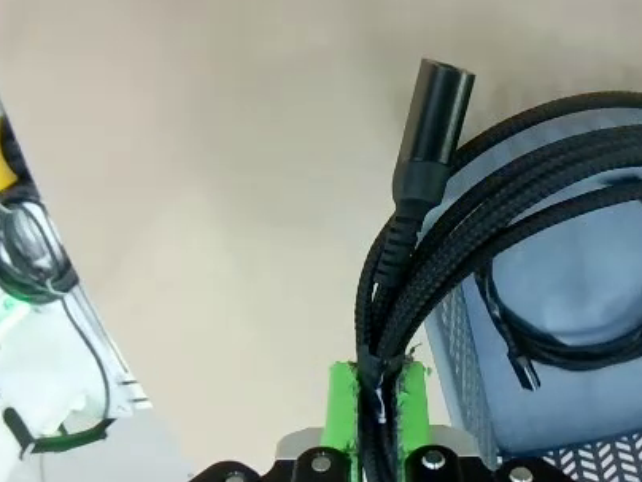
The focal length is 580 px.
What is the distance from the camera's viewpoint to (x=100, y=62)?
0.374 metres

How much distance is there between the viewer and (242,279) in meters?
0.431

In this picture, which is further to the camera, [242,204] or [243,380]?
[243,380]

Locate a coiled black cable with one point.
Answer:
(607, 245)

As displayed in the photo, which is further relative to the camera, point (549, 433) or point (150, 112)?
point (549, 433)

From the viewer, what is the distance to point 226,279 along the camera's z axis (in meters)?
0.433

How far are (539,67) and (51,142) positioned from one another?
0.355 metres

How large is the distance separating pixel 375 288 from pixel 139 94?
302 mm

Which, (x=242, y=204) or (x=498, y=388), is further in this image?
(x=498, y=388)

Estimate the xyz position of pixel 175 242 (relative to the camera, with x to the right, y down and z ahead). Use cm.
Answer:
(-11.1, 0.1, 42.7)

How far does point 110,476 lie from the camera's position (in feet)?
6.739

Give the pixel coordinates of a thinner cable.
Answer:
(595,355)

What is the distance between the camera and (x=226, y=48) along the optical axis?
35.5cm

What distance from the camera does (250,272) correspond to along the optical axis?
0.427 metres

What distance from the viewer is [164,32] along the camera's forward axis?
1.171ft

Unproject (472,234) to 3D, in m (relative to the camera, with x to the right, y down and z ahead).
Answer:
(0.035, -0.001, 0.128)

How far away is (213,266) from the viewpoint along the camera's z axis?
0.431 metres

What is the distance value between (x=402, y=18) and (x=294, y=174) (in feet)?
0.412

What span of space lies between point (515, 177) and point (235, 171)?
0.287m
